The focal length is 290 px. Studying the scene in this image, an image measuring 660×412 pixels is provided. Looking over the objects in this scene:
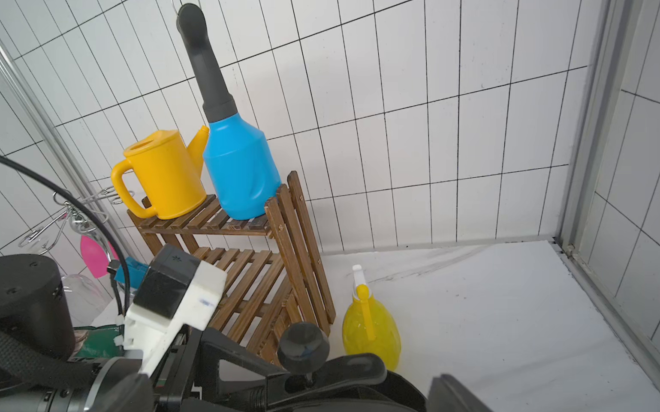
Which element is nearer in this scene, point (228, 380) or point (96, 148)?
point (228, 380)

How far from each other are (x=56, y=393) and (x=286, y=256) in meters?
0.27

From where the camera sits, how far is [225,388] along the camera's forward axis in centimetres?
17.9

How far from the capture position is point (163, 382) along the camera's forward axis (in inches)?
6.18

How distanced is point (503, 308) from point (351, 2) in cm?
55.9

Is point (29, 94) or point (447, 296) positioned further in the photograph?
point (29, 94)

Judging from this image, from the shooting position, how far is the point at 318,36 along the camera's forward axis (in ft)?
1.83

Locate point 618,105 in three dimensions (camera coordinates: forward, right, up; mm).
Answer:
(524, 440, 143)

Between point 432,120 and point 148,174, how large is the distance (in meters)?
0.53

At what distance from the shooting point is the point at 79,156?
755 mm

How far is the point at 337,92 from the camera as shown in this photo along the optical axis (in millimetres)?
601

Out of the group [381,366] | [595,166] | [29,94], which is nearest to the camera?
[381,366]

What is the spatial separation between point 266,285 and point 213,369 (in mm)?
282

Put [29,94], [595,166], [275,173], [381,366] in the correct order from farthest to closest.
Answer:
[29,94] > [595,166] > [275,173] > [381,366]

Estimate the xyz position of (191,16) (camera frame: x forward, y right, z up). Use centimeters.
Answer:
(29.5, -14.7, 18.5)

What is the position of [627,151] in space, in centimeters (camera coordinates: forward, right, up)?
(52.7, 45.8, 7.6)

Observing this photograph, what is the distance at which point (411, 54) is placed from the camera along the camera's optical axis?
1.816ft

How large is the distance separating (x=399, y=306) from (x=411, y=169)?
0.890ft

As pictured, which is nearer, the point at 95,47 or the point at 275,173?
the point at 275,173

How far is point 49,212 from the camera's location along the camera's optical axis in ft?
2.28

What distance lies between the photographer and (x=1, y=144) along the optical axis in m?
0.61

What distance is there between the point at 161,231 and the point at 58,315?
0.32 meters

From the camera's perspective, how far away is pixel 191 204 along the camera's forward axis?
47.3 centimetres
